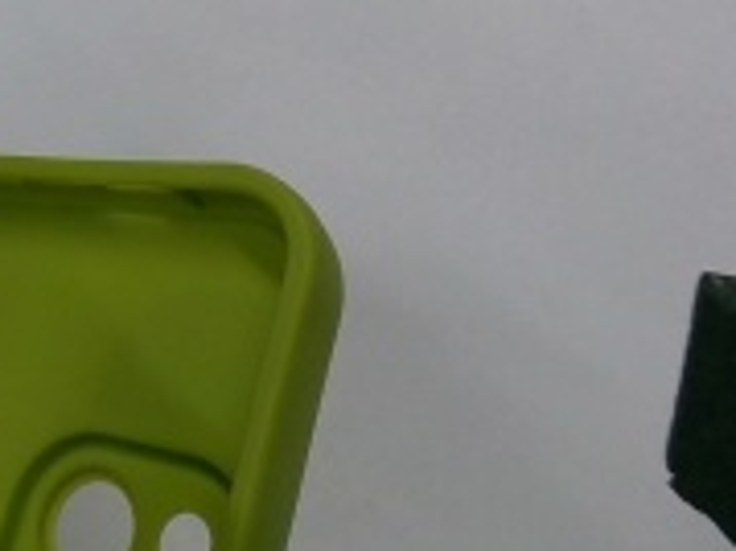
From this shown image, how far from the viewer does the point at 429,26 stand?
0.36 meters

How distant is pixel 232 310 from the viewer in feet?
0.37

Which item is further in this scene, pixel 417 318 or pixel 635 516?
pixel 417 318

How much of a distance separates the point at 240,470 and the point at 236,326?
2.0 centimetres

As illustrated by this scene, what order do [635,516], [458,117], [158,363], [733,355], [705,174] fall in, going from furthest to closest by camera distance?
[458,117] > [705,174] > [635,516] > [158,363] > [733,355]

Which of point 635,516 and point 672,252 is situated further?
point 672,252

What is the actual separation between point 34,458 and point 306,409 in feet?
0.13

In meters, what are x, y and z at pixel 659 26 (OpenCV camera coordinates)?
(0.106, -0.093, 0.352)

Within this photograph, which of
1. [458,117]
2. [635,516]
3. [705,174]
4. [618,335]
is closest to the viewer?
[635,516]

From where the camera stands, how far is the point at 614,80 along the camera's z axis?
33.2cm

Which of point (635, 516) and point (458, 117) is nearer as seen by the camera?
point (635, 516)

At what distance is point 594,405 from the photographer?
0.24m

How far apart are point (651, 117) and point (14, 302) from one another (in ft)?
0.81

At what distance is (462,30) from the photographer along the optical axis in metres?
0.36

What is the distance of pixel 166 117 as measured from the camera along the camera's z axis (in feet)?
1.08

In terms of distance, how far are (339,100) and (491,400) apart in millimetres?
138

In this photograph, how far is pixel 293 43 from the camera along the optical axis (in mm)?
357

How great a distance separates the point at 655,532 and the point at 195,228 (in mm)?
150

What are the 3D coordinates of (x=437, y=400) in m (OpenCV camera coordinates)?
(0.017, 0.033, 0.245)

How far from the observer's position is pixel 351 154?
31.2 centimetres

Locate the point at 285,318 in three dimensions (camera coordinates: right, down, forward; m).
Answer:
(-0.010, 0.005, 0.104)

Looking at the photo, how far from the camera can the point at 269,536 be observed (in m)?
0.10
